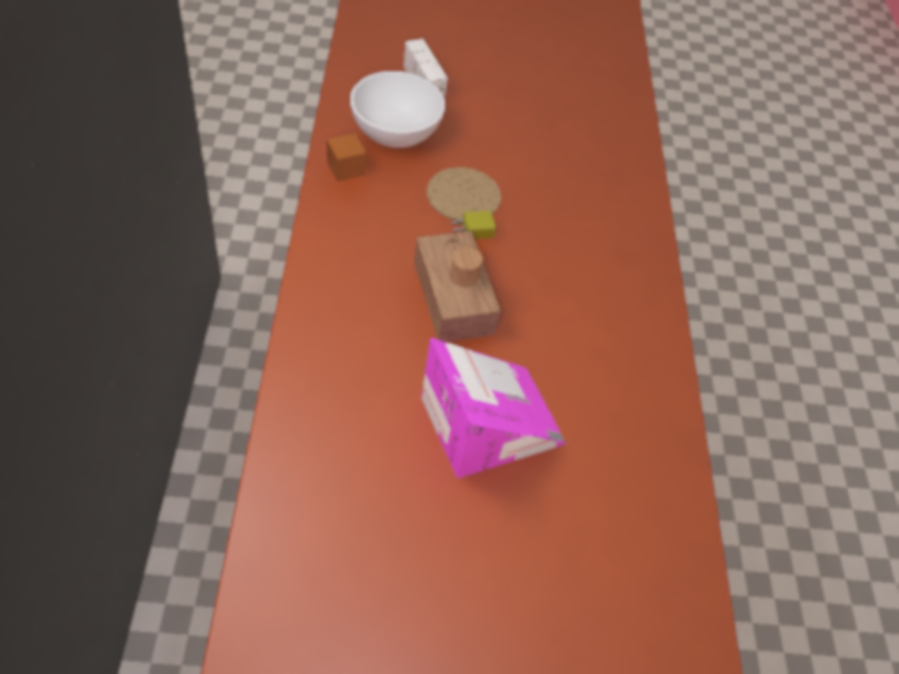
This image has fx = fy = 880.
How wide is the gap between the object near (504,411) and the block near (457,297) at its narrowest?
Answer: around 5.5 cm
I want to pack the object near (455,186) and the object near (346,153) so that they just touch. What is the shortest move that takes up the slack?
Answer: around 8.5 cm
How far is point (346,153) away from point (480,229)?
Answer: around 20.1 cm
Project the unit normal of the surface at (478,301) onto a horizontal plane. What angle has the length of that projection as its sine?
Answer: around 0 deg
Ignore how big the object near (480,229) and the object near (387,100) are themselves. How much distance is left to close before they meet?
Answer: around 13.0 cm
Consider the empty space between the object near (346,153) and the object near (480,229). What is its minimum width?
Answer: around 14.3 cm
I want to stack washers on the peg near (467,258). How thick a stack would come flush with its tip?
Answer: around 3.2 cm
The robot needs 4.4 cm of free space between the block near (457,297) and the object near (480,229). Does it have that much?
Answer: no
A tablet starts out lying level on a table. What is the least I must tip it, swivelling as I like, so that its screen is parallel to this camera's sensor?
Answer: around 37 deg
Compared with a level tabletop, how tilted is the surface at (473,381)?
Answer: around 41 deg
